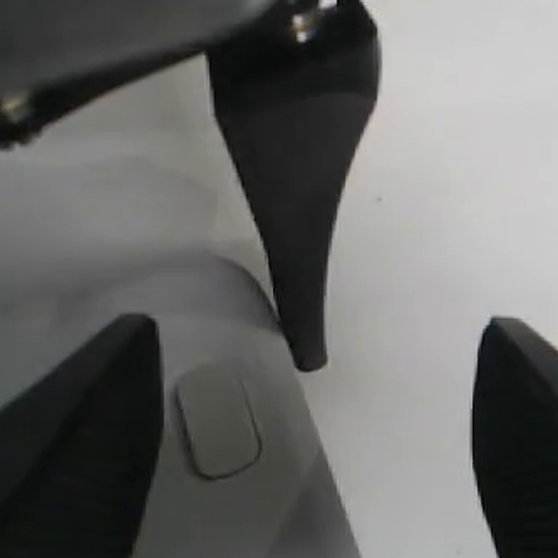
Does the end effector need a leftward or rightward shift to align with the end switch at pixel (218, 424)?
left
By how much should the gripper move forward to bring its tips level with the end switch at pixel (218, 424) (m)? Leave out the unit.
0.021
